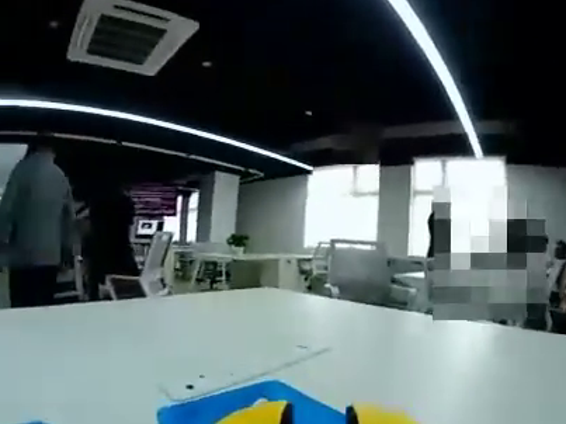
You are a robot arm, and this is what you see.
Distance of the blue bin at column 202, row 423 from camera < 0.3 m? yes
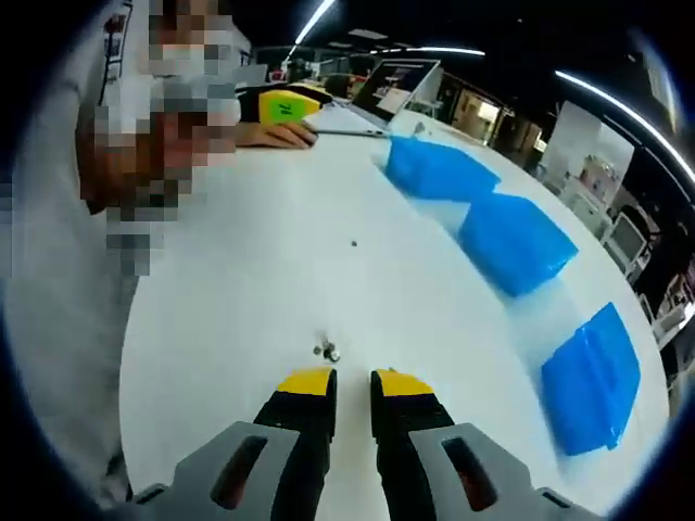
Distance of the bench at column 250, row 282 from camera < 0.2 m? yes
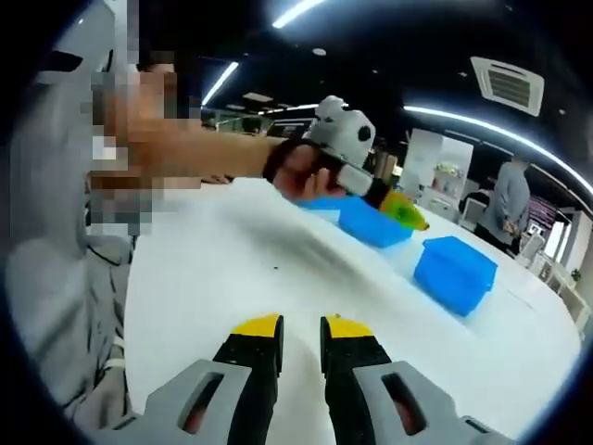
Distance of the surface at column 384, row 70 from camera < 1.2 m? no
